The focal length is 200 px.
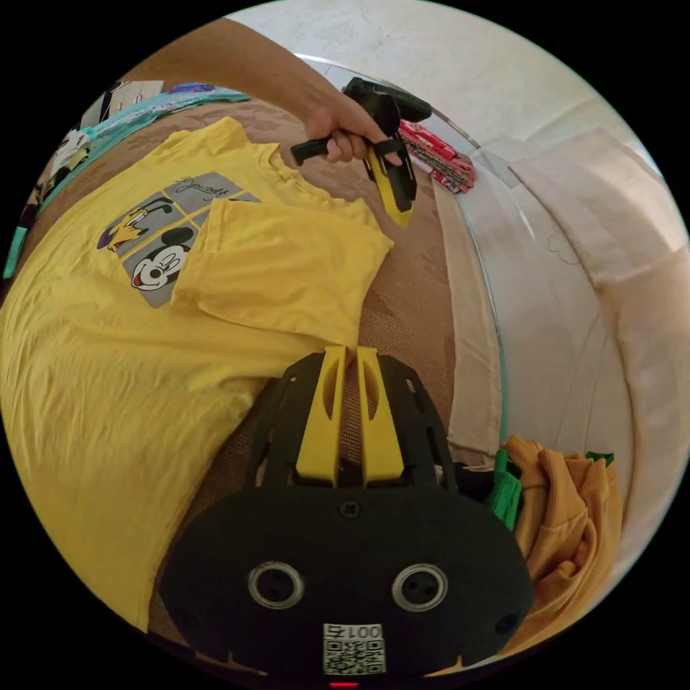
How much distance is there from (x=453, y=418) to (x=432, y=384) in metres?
0.080

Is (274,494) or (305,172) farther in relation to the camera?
(305,172)

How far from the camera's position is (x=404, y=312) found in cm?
36.5

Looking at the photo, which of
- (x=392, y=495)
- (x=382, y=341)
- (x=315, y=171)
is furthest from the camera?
(x=315, y=171)

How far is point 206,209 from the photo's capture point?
0.839 ft

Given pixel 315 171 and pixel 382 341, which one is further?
pixel 315 171

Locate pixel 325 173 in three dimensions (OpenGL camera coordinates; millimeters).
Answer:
(-60, 518, -454)

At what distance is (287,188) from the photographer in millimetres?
358

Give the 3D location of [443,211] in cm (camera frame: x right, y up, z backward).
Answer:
(42.9, 61.4, -70.6)

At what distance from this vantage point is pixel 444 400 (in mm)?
334

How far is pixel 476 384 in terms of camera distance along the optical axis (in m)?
0.387

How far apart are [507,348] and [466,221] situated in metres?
0.771

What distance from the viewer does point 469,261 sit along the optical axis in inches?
23.92

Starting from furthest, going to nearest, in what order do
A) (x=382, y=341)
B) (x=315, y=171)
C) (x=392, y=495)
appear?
(x=315, y=171) > (x=382, y=341) > (x=392, y=495)

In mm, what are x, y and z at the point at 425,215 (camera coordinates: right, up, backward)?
(290, 492, -604)

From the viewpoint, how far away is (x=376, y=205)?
0.481 m

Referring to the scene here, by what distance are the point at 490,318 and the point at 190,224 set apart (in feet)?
2.461

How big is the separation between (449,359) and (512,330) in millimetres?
275

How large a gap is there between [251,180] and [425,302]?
1.563 feet

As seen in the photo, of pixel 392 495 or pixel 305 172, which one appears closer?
pixel 392 495

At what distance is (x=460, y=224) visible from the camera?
0.738 meters

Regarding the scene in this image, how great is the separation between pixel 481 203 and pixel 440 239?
597 mm

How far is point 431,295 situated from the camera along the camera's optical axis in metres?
0.425
